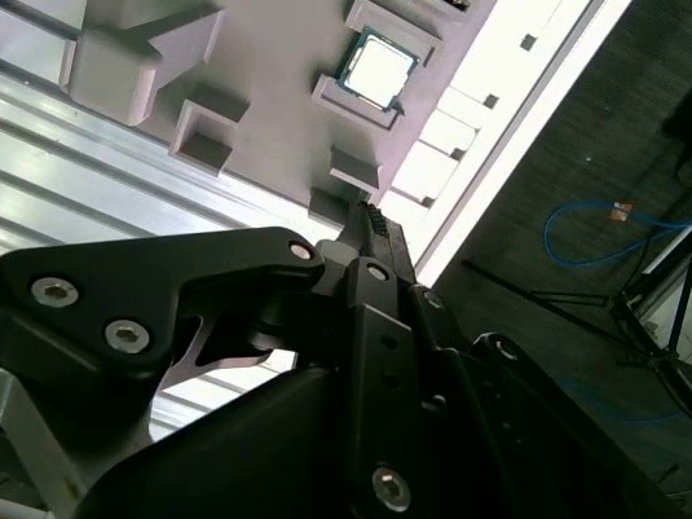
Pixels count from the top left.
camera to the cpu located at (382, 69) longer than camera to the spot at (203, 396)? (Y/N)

N

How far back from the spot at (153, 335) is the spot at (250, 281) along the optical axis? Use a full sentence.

Depth-wise, the spot at (250, 281) exceeds the spot at (153, 335) by 28 mm.

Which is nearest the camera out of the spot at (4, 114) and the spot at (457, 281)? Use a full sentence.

The nearer to the camera, of the spot at (4, 114) and the spot at (457, 281), is the spot at (4, 114).

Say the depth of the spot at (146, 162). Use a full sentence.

The camera is separated from the spot at (146, 162) by 361 mm.

